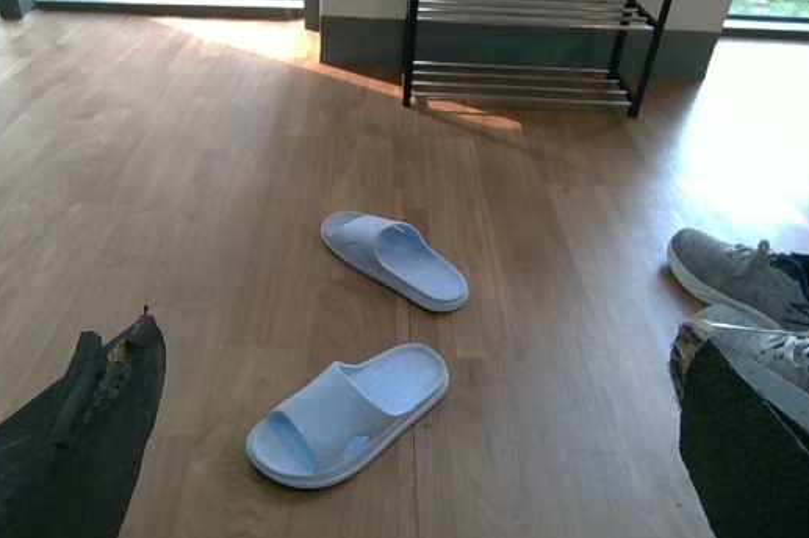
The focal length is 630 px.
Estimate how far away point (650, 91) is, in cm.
146.9
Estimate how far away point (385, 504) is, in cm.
60.6
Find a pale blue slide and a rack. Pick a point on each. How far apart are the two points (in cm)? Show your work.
Pale blue slide: pixel (323, 433), depth ≈ 61.5 cm
Rack: pixel (626, 22), depth ≈ 140.9 cm
Gap across the image ≈ 90.9 cm
Depth gap = 140.9 − 61.5 = 79.4 cm
Total distance = √(gap across the image² + depth gap²) = √(90.9² + 79.4²) = 120.7 cm
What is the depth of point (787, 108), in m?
1.404
